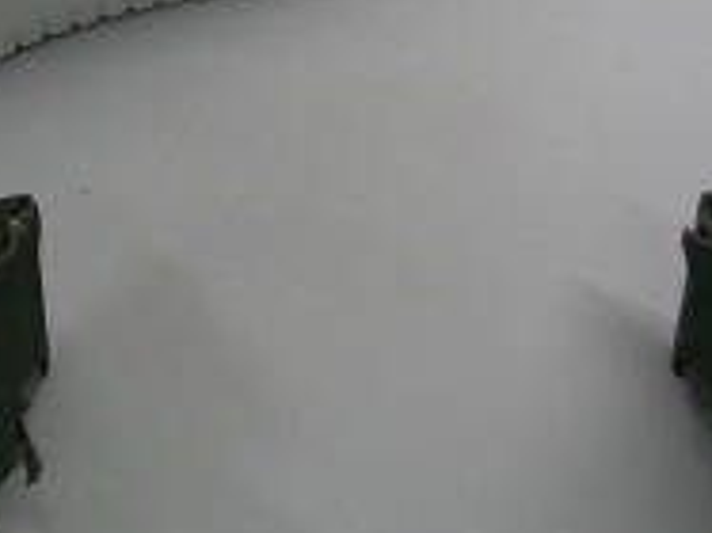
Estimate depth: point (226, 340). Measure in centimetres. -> Close to 10.6 centimetres.
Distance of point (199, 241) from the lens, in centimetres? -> Depth: 11.4 centimetres.
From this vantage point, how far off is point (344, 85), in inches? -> The depth is 5.2 inches.
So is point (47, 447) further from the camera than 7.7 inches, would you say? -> No.
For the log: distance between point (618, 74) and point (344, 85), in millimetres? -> roughly 45 millimetres
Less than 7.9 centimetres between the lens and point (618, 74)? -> No.
